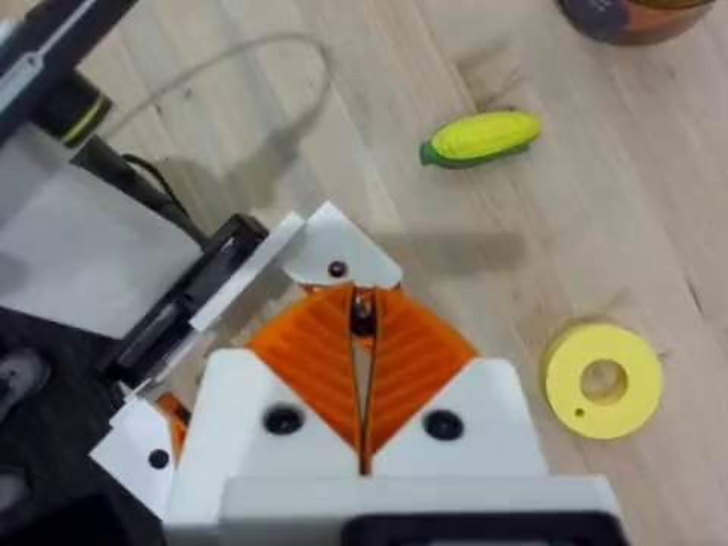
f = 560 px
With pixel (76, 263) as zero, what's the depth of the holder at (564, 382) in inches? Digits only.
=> 9.2
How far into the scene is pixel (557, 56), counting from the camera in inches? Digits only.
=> 17.2
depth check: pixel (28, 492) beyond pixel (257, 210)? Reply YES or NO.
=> YES
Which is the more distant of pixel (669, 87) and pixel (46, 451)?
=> pixel (46, 451)
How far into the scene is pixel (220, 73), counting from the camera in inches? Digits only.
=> 17.1
